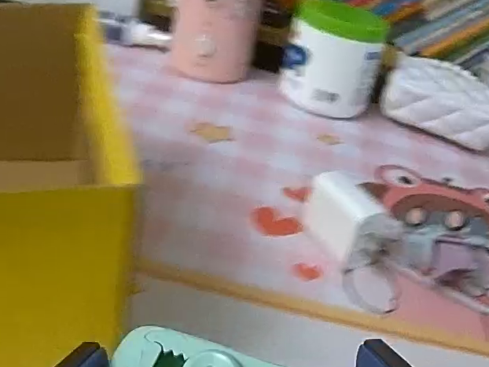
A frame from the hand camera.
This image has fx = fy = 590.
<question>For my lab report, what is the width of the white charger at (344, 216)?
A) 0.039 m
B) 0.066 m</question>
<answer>B)</answer>
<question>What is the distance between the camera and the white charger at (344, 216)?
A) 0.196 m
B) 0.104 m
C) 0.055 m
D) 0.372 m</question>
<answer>D)</answer>
